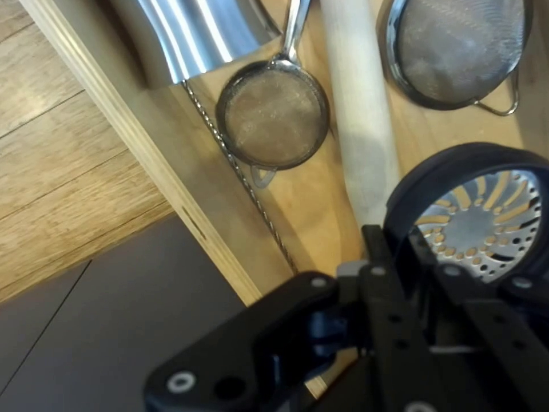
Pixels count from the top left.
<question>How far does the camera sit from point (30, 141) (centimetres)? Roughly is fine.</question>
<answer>91 cm</answer>
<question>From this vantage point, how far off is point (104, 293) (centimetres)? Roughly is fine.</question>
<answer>72 cm</answer>
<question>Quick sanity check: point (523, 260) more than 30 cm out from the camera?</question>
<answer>no</answer>
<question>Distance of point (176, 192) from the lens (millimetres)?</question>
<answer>223 mm</answer>
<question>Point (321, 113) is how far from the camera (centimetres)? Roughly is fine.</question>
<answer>29 cm</answer>
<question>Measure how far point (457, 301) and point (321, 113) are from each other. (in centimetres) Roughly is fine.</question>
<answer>20 cm</answer>
